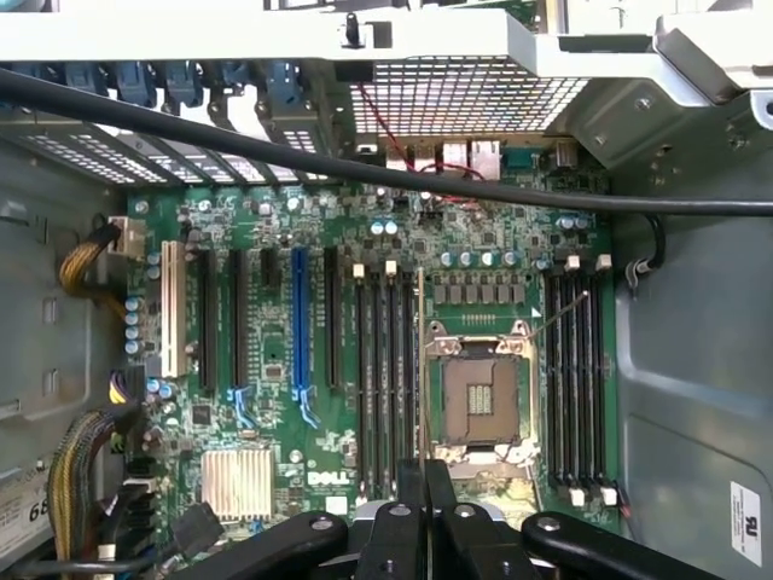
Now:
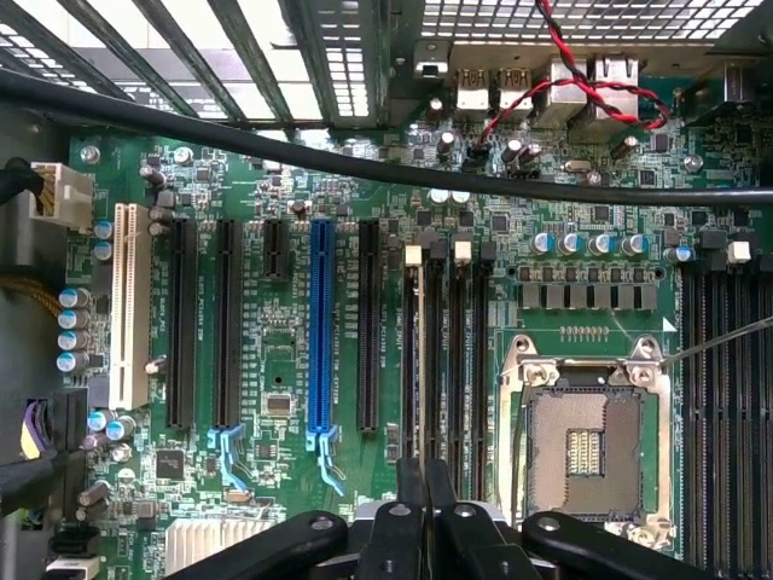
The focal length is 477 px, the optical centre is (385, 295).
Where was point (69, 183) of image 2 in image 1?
[132, 229]
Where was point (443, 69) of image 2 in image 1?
[374, 149]
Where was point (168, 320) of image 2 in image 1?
[198, 317]
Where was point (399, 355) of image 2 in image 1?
[353, 337]
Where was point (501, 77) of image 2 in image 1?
[415, 151]
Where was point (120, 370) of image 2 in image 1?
[168, 351]
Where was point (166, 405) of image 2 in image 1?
[198, 374]
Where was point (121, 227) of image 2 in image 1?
[166, 257]
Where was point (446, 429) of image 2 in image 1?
[386, 386]
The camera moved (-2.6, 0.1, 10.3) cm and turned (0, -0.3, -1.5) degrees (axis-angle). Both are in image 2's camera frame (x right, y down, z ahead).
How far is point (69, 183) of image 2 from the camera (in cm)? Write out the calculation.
Match in image 1: (132, 229)
Lens distortion: small
Corrected for the turn = (132, 229) rotated by (0, 0.3, 1.5) degrees = (137, 223)
Disparity in x = 137 - 69 = 68 px
Pixels from centre = 137 - 385 = -248 px
Depth = (focal length * move right - pixels from centre * move ahead) / disparity = (477 * (-2.6) - (-248) * 10.3) / 68 = (-1240.2 - (-2554.4)) / 68 = 1314.2 / 68 = 19.3 cm
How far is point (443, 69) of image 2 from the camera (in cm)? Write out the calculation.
Match in image 1: (374, 149)
Lens distortion: small
Corrected for the turn = (374, 149) rotated by (0, 0.3, 1.5) degrees = (380, 149)
Disparity in y = 149 - 69 = 80 px
Pixels from centre = 149 - 295 = -146 px
Depth = (focal length * move down - pixels from centre * move ahead) / disparity = (477 * 0.1 - (-146) * 10.3) / 80 = (47.7 - (-1503.8)) / 80 = 1551.5 / 80 = 19.4 cm
